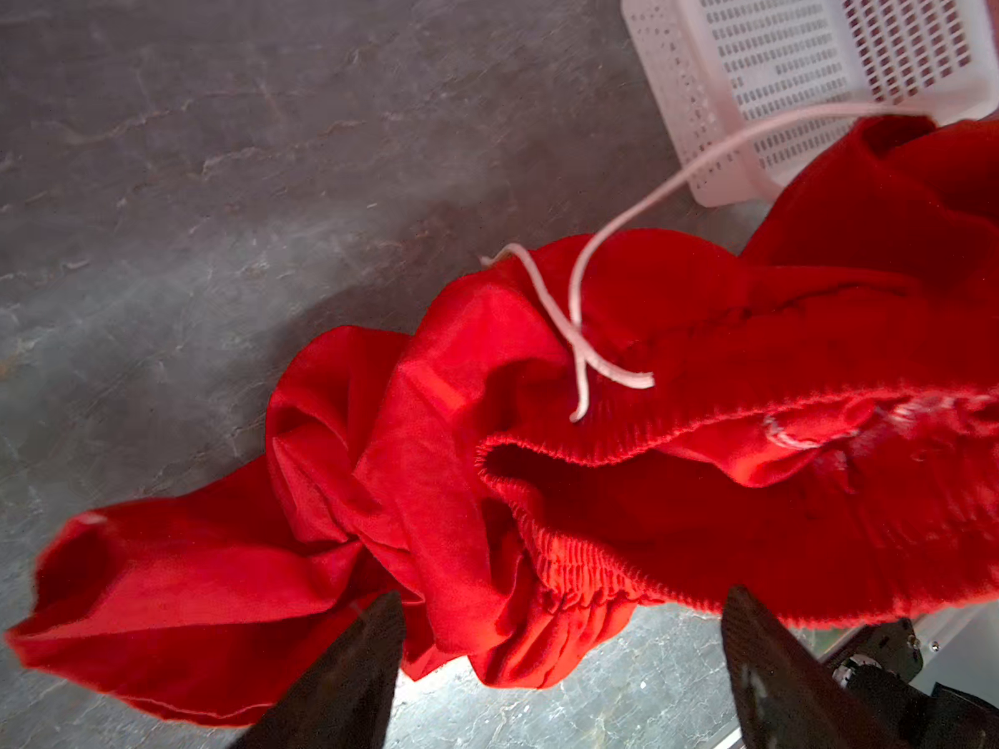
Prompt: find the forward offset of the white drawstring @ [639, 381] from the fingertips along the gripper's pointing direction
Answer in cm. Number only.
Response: 6.4

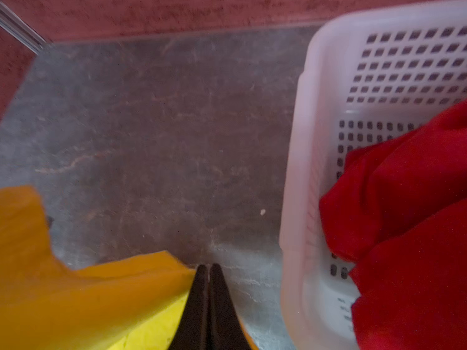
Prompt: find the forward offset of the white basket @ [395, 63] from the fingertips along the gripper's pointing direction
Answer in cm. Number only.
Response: 15.5

